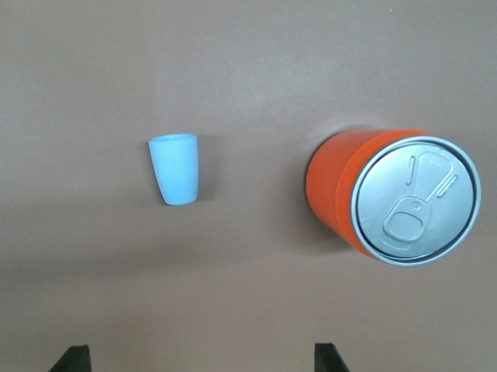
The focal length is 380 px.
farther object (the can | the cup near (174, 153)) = the cup
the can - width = 0.165 metres
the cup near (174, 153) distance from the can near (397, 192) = 0.319 metres
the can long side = 0.249 metres
